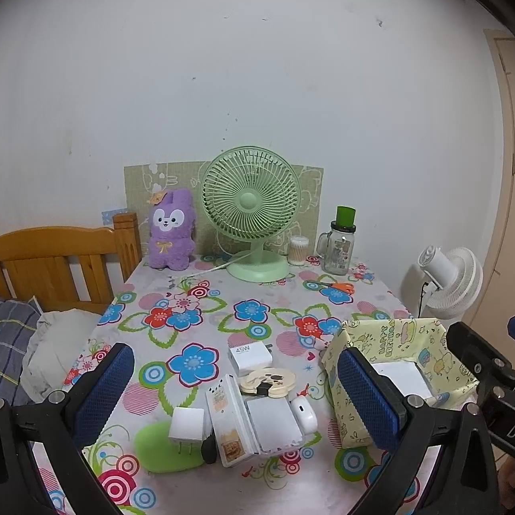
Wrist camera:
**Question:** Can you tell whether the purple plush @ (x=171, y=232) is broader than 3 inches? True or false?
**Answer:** True.

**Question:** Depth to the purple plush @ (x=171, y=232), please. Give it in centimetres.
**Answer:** About 62.9 centimetres.

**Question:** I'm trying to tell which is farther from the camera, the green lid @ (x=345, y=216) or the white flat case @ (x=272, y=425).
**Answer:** The green lid.

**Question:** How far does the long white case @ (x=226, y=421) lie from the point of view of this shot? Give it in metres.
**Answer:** About 0.255 metres.

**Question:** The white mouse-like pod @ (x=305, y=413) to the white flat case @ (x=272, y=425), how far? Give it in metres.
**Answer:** About 0.041 metres.

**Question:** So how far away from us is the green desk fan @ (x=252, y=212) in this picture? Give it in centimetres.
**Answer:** About 49.4 centimetres.

